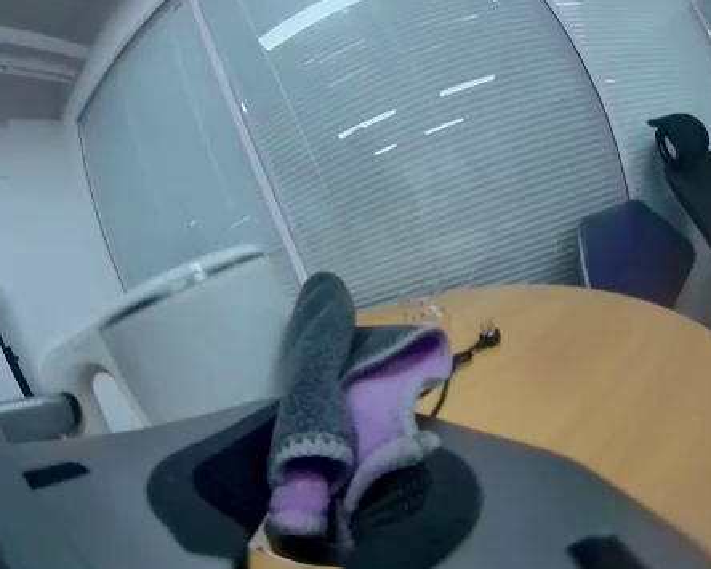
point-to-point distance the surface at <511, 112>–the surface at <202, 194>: 104.9 centimeters
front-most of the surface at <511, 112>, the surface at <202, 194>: the surface at <511, 112>
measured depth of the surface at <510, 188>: 60.1 centimeters
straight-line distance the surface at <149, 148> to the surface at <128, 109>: 31.3 centimeters
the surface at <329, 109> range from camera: 61.9 centimeters
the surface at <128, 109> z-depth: 70.0 centimeters
